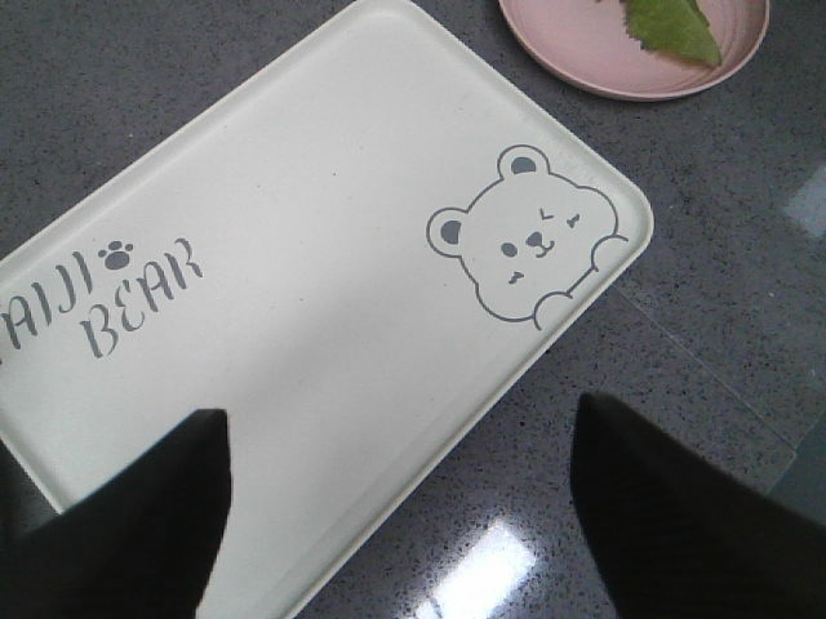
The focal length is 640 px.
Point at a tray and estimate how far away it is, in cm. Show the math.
Position in the image: (349, 254)
Edge pixels: (115, 472), (496, 73)
Span in pixels = √((496 - 115)² + (472 - 73)²) = 552 px
Real span ≈ 34.8 cm
Distance = focal length × real span / span in pixels = 640 × 34.8 / 552 = 40.3 cm
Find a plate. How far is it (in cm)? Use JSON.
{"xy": [577, 39], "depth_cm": 46.6}
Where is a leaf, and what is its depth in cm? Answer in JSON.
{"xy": [673, 26], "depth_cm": 45.9}
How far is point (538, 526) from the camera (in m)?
0.359
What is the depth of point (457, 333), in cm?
39.1
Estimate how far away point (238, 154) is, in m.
0.428
